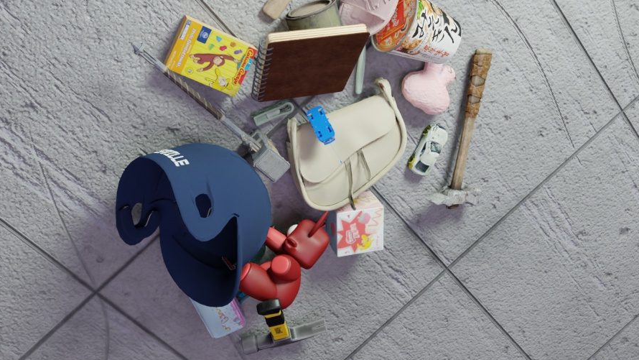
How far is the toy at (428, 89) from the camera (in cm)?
122.7
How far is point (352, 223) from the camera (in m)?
1.22
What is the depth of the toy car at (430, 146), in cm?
128.0
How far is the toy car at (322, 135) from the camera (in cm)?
114.6
